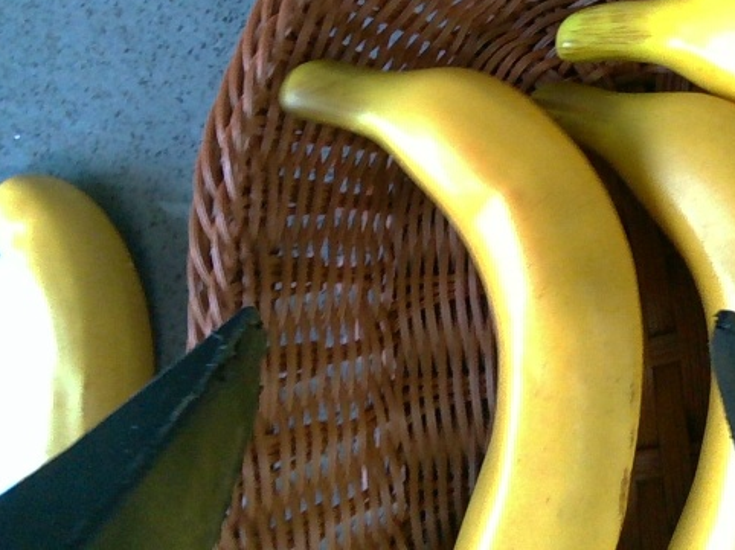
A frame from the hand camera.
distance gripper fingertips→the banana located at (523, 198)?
43mm
